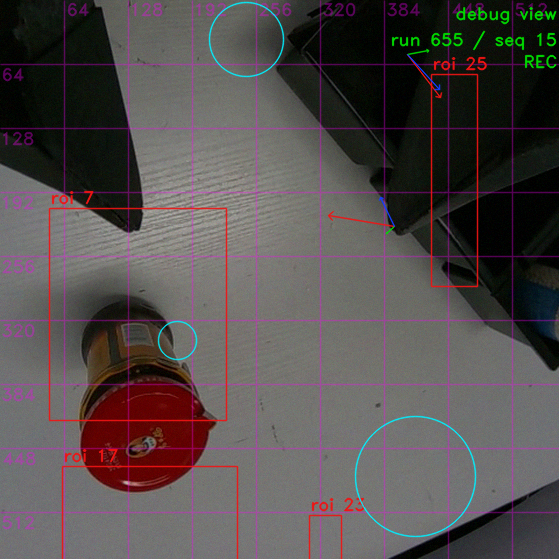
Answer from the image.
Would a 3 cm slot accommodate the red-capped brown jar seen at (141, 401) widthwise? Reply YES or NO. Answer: NO
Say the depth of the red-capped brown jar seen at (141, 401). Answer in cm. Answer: Approx. 22.7 cm
